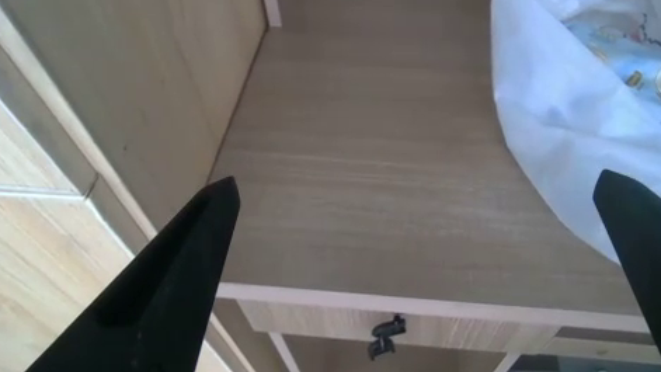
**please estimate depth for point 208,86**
41.5 cm, roughly.

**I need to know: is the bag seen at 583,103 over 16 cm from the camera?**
Yes.

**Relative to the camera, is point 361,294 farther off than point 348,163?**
No.

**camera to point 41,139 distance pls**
I'd estimate 25.1 cm.

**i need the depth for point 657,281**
Around 9.4 cm.

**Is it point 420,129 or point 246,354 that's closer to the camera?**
That's point 420,129.

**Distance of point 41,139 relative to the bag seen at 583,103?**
Looks like 33.4 cm.

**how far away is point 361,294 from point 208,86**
Estimated: 22.1 cm.

